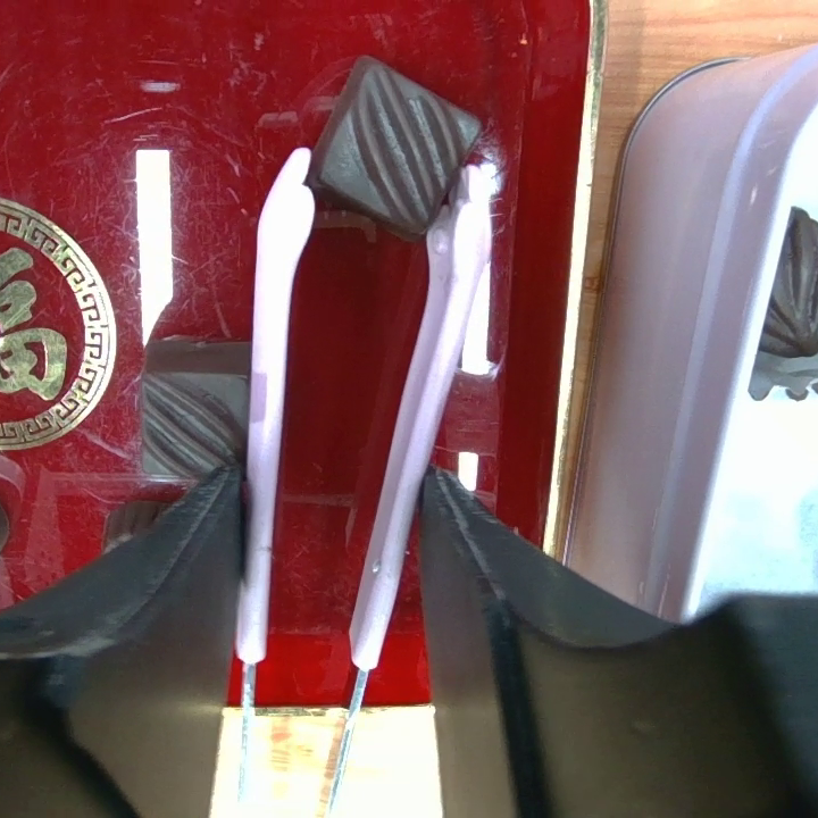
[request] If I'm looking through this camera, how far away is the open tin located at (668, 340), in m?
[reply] 0.121
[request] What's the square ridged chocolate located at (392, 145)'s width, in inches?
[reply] 0.9
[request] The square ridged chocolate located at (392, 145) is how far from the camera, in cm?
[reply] 12.1
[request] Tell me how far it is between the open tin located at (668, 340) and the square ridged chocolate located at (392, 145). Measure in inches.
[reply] 2.2
